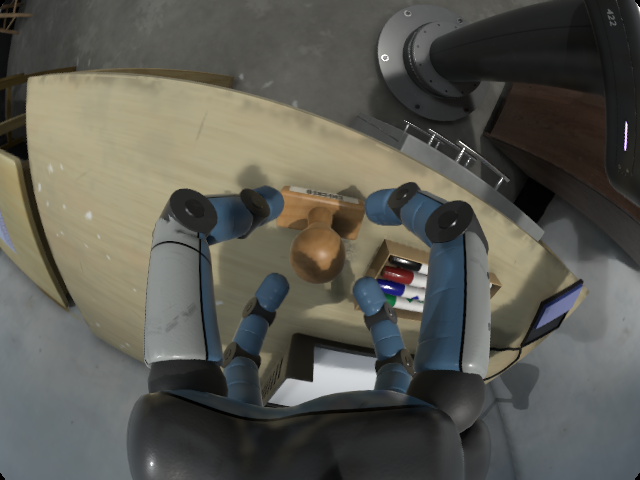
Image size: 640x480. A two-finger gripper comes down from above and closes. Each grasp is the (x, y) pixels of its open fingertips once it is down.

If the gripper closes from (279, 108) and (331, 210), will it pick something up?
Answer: No

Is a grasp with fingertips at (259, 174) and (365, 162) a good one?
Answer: No

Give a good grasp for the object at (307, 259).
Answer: [[275, 234], [361, 239]]

